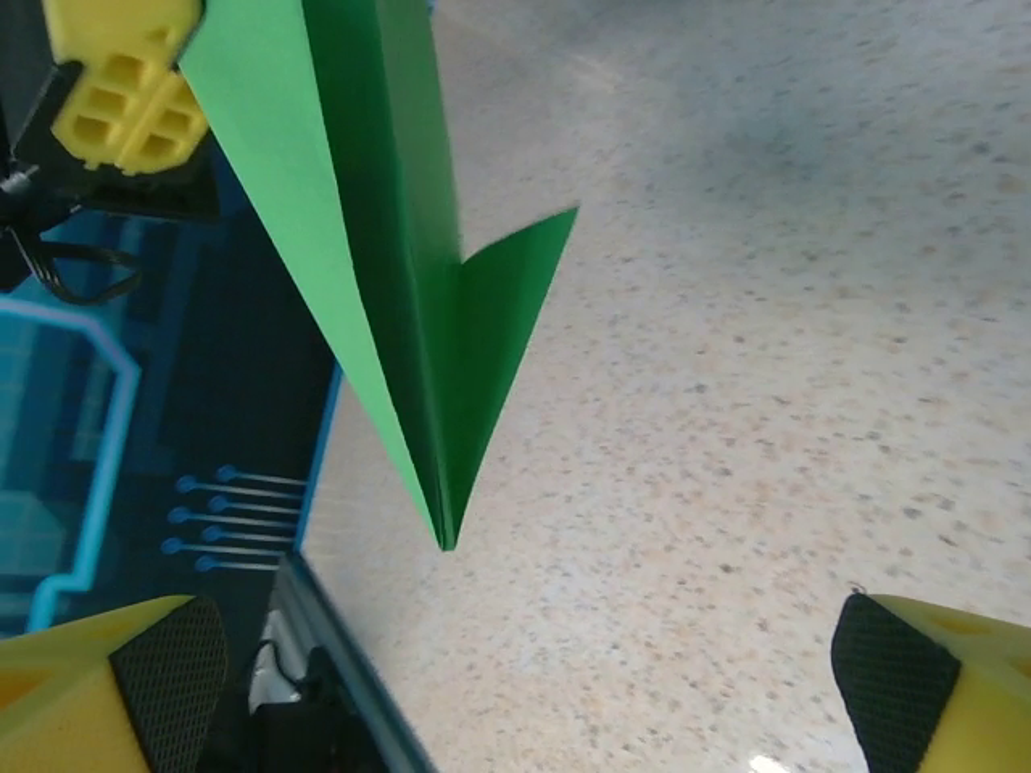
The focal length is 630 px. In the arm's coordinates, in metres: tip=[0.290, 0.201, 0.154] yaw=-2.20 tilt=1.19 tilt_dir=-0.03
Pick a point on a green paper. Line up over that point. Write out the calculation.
Green paper: pixel (316, 92)
Going straight down, the gripper lands at: (974, 640)
Offset right in the picture ≈ -0.028 m
Offset up in the picture ≈ 0.113 m
Picture right, in the arm's axes = (cos(yaw), sin(yaw)) = (cos(-2.20), sin(-2.20)) = (-0.589, -0.808)
Picture up, in the arm's axes = (-sin(yaw), cos(yaw)) = (0.808, -0.589)
Move = offset right × picture right + offset up × picture up = -0.028 × (-0.589, -0.808) + 0.113 × (0.808, -0.589) = (0.108, -0.044) m
Goal = tip + move = (0.290, 0.201) + (0.108, -0.044) = (0.398, 0.157) m
Distance to move = √(0.108² + (-0.044)²) = 0.117 m
Lined up before moving (within 0.02 m)? 0.117 ≥ 0.02, so no
